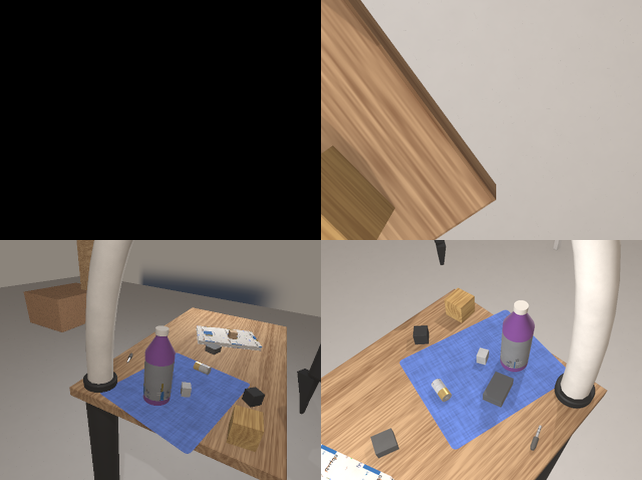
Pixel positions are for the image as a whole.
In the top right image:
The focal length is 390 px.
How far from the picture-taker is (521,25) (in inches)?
37.76

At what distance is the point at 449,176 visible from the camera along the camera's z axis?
0.875 ft

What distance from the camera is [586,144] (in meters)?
1.025

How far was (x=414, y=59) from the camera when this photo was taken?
0.993 metres

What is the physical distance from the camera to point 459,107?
1017 mm

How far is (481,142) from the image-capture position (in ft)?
3.400

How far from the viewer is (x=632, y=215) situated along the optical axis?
1.067 metres

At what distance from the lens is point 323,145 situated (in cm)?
26.6

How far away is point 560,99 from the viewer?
3.279ft
